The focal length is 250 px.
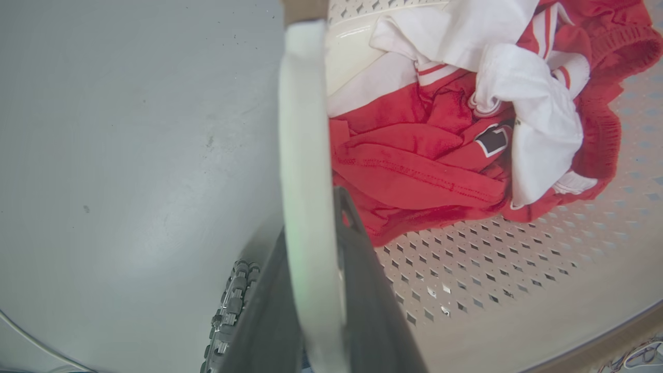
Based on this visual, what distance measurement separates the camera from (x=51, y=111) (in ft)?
1.26

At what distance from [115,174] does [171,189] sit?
98mm

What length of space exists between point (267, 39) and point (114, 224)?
40.7 cm

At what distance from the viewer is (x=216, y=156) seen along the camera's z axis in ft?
1.38

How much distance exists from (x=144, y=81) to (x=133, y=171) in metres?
0.15

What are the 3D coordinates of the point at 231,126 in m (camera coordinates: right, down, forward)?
(-0.162, -0.087, 0.415)

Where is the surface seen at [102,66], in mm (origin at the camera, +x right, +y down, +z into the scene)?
(-357, -179, 381)

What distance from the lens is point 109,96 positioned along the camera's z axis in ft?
1.29

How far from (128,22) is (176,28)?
7.2 centimetres

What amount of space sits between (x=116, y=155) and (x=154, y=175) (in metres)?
0.07

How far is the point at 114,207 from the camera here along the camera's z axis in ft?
1.39

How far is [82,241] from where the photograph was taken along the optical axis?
42.5 cm

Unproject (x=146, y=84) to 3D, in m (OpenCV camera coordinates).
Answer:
(-0.294, -0.152, 0.397)

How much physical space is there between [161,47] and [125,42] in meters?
0.06

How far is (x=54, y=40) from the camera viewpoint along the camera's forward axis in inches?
14.14

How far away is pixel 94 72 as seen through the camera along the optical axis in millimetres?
382

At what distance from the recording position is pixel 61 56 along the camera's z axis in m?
0.37

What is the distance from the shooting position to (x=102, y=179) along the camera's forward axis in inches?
16.45
